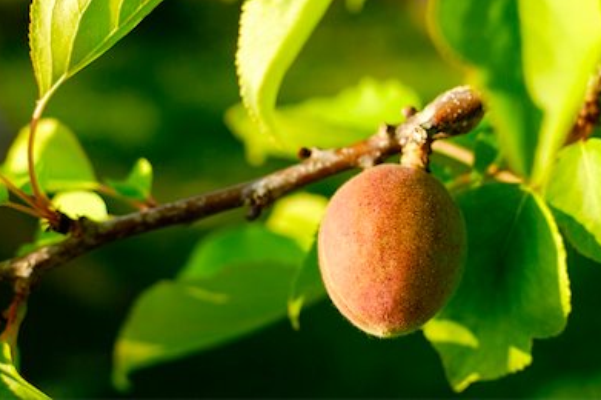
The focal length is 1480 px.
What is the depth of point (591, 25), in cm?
27.1
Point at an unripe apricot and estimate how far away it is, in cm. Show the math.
Position in the image: (391, 248)
Endpoints: (381, 336), (400, 165)
Span in the image = sqrt((400 - 381)^2 + (336 - 165)^2) = 172 px
Physical span: about 4.1 cm
Distance from the camera = focal length * physical span / span in the image = 1480 * 4.1 / 172 = 35.3 cm
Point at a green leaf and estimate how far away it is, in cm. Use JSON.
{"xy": [489, 43], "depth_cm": 29.1}
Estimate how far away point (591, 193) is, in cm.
36.6
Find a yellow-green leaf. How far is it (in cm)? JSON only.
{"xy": [592, 200], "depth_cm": 36.6}
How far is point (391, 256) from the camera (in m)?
0.349
